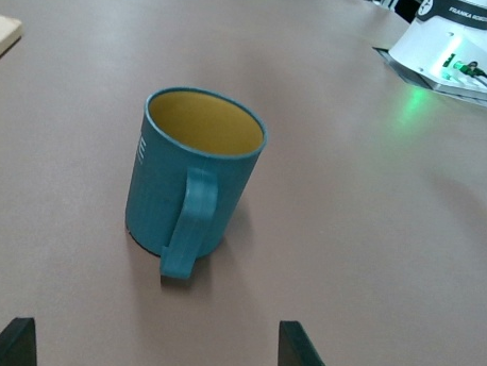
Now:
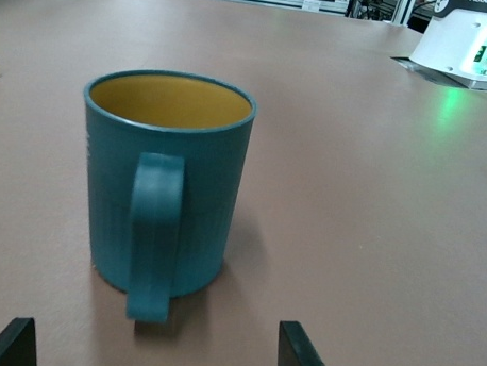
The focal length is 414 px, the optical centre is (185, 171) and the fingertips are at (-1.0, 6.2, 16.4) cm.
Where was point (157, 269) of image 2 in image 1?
[190, 244]
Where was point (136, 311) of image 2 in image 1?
[170, 271]
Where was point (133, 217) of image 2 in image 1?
[182, 216]
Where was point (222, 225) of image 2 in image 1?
[228, 212]
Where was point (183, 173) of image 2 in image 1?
[217, 187]
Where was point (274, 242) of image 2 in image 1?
[260, 222]
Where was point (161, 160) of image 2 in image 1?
[202, 174]
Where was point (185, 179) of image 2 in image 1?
[218, 191]
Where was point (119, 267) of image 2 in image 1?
[153, 238]
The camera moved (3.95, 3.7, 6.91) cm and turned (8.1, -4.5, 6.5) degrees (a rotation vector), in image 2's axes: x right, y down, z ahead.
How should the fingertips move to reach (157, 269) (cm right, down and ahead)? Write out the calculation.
Match in image 1: (190, 244)
Lens distortion: small
Corrected for the turn = (190, 244) rotated by (-8.1, 4.5, -6.5) degrees = (235, 304)
Shift in x = 235 − 157 = 78 px
Pixels from centre = 235 − 185 = 50 px
Depth = (focal length × move right − pixels from centre × move ahead) / shift = (414 × 3.95 − 50 × 6.91) / 78 = (1635.3 − 345.5) / 78 = 1289.8 / 78 = 16.5 cm
Right of the camera = (x − centre x) × depth / focal length = (157 − 185) × 16.5 / 414 = -1.1 cm
Down from the camera = (y − centre y) × depth / focal length = (269 − 171) × 16.5 / 414 = 3.9 cm
From the fingertips = (right, down, depth) − fingertips = (-1.1, 3.9, 16.5) − (-1.0, 6.2, 16.4) = (-0.1, -2.3, 0.1) cm
Between the fingers? no
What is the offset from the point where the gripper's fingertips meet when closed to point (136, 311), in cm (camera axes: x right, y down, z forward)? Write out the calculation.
Match in image 1: (170, 271)
Lens distortion: small
Corrected for the turn = (170, 271) rotated by (-8.1, 4.5, -6.5) degrees = (218, 335)
Shift in x = 218 − 136 = 82 px
Pixels from centre = 218 − 185 = 33 px
Depth = (focal length × move right − pixels from centre × move ahead) / shift = (414 × 3.95 − 33 × 6.91) / 82 = (1635.3 − 228.03) / 82 = 1407.27 / 82 = 17.2 cm
Right of the camera = (x − centre x) × depth / focal length = (136 − 185) × 17.2 / 414 = -2.0 cm
Down from the camera = (y − centre y) × depth / focal length = (311 − 171) × 17.2 / 414 = 5.8 cm
From the fingertips = (right, down, depth) − fingertips = (-2.0, 5.8, 17.2) − (-1.0, 6.2, 16.4) = (-1.0, -0.4, 0.8) cm
Between the fingers? maybe
